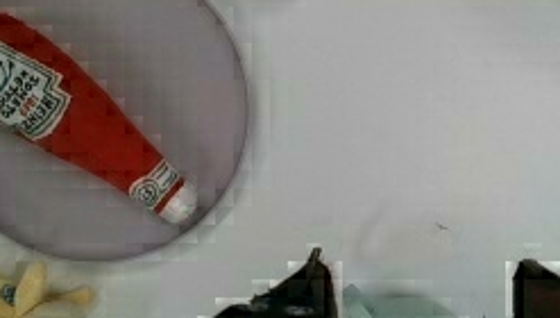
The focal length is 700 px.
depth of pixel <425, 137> Approx. 584 mm
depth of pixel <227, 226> Approx. 582 mm
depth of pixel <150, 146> Approx. 536 mm
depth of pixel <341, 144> Approx. 583 mm
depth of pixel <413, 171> Approx. 583 mm
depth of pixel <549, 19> Approx. 587 mm
